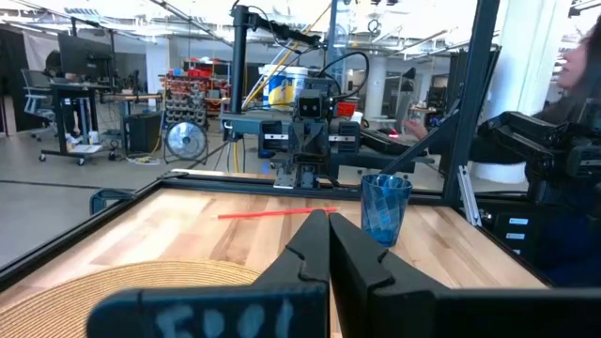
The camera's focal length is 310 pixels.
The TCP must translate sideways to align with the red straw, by 5.8 cm left.
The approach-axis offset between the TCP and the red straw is 34.8 cm.
